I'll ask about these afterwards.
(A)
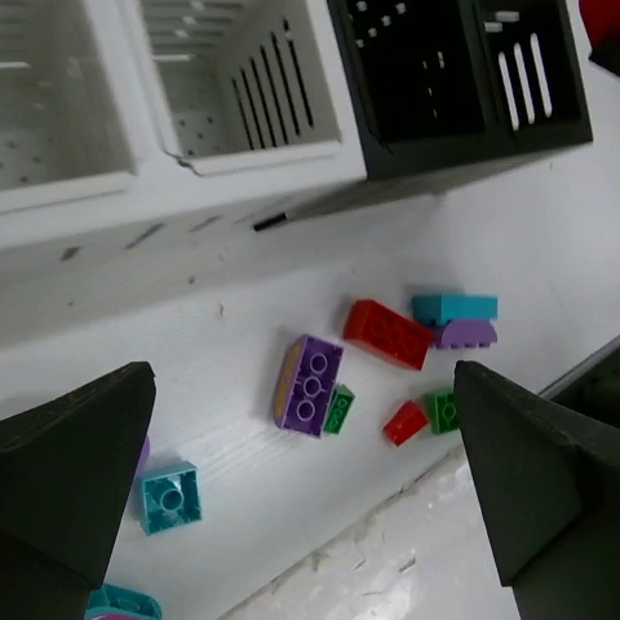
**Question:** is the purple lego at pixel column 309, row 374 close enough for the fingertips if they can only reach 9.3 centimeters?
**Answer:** No

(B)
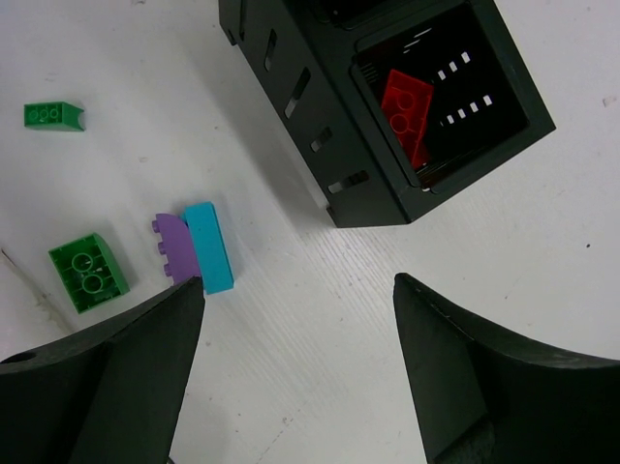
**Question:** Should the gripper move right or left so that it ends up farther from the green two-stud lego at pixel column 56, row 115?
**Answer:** Right

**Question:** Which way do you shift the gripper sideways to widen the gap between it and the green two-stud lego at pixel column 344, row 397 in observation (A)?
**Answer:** Left

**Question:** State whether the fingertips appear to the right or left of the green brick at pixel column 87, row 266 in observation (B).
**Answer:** Right

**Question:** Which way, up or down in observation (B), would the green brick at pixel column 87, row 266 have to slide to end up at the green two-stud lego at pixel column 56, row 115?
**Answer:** Up

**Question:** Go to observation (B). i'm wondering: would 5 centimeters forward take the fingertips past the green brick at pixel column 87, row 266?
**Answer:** No

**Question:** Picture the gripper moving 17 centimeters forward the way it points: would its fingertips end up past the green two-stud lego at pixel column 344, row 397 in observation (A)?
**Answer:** Yes

